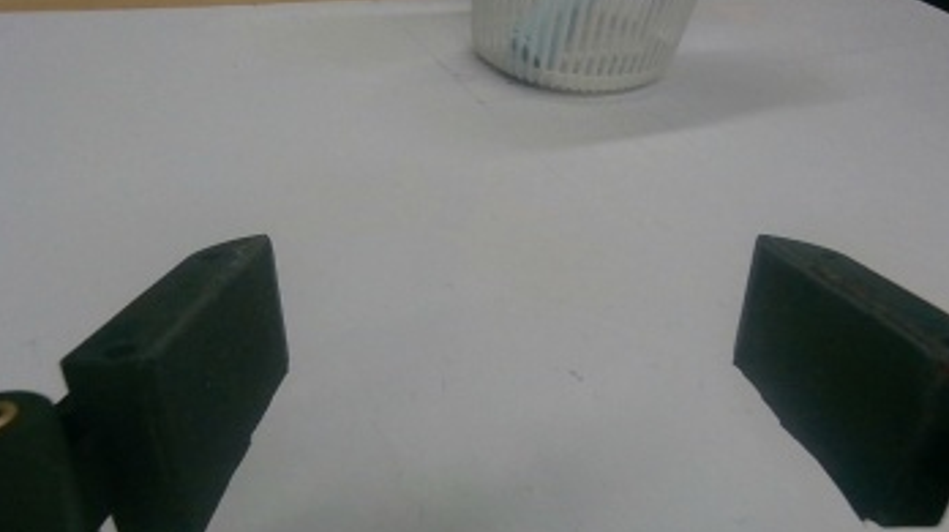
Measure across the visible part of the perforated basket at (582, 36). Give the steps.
Physical size: about 11.7 cm
Edges: (473, 36), (680, 36)
Size in the image = 680 - 473 = 207 px
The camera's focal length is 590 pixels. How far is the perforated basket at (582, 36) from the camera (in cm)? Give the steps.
Depth = focal length * physical size / size in the image = 590 * 11.7 / 207 = 33.3 cm
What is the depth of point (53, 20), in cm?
31.5
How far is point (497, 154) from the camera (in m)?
0.279
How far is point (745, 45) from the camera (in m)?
0.438
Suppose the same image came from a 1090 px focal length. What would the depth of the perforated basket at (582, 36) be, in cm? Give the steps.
Depth = focal length * physical size / size in the image = 1090 * 11.7 / 207 = 61.6 cm
